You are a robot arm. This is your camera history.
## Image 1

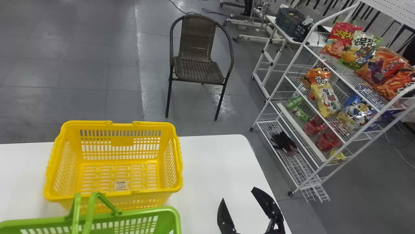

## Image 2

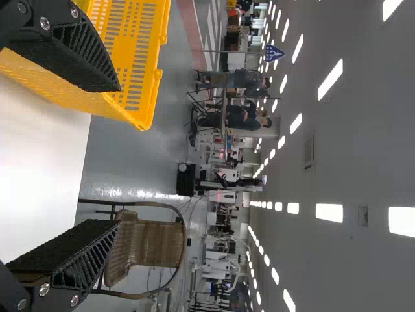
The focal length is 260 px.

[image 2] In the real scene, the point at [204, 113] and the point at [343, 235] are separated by three hundred sixty-seven centimetres, point to point.
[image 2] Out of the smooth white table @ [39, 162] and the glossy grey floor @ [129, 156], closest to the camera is the smooth white table.
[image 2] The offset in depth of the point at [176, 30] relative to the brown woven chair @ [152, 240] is two hundred twenty-two centimetres.
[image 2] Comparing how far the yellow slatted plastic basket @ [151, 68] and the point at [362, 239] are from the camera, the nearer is the yellow slatted plastic basket @ [151, 68].
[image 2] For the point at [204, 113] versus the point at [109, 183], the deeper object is the point at [204, 113].
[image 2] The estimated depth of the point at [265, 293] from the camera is seven hundred forty-nine centimetres.
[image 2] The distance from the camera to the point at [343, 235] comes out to three hundred seventy-four centimetres.
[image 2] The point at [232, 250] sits eight hundred twenty-six centimetres from the camera.
